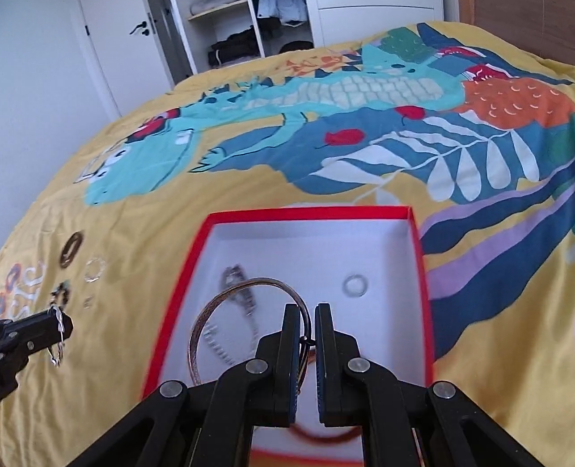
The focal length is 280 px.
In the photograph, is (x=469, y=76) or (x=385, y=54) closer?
(x=469, y=76)

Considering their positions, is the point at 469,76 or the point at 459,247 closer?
the point at 459,247

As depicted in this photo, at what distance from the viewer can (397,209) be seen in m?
0.233

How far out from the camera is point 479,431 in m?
0.041

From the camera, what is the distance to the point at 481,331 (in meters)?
0.166

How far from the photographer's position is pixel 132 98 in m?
1.774

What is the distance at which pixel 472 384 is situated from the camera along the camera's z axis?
14.3 cm

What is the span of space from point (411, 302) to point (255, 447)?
0.539 feet

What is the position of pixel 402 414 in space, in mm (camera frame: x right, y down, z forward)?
(27, 43, 51)

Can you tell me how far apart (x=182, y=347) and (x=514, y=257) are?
0.317 m

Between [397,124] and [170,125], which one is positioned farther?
[170,125]

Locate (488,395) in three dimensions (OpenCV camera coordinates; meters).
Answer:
(0.140, 0.114, 0.130)

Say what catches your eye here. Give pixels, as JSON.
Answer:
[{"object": "thin metal bangle", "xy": [238, 294]}, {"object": "brown bangle", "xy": [70, 250]}, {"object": "silver twisted ring", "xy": [94, 271]}, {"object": "small ring", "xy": [355, 285]}]

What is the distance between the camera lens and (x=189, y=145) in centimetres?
51.7

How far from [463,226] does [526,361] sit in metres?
0.145

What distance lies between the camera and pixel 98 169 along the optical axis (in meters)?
0.612

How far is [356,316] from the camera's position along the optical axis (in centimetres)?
21.3

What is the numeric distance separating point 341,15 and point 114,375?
1562 mm
